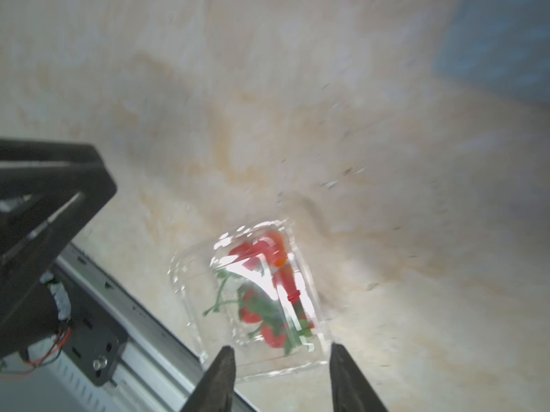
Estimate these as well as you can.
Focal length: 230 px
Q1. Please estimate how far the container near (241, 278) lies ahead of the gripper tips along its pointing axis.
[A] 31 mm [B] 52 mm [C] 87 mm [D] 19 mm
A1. [C]

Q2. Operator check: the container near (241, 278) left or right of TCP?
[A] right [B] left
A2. [B]

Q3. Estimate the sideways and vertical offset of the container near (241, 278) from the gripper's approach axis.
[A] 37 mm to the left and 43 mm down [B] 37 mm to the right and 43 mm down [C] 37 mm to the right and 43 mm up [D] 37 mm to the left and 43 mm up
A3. [A]

